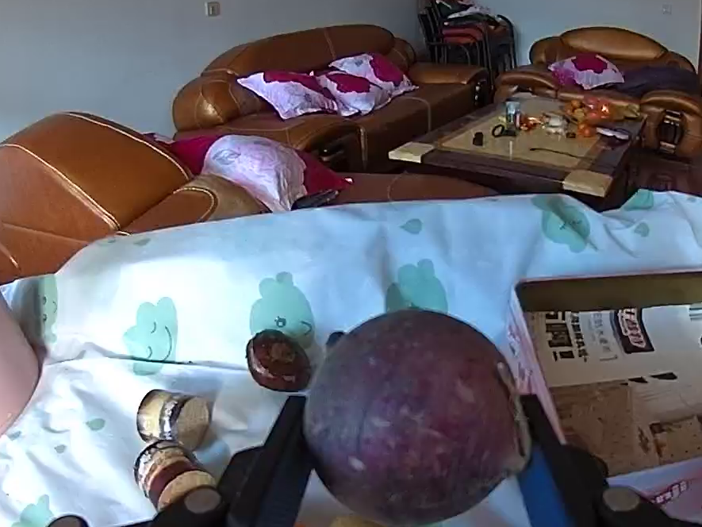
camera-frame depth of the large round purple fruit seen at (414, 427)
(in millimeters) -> 87 mm
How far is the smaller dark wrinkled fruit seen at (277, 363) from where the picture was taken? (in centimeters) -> 27.4 cm
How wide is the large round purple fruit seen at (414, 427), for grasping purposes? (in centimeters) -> 4.4 cm
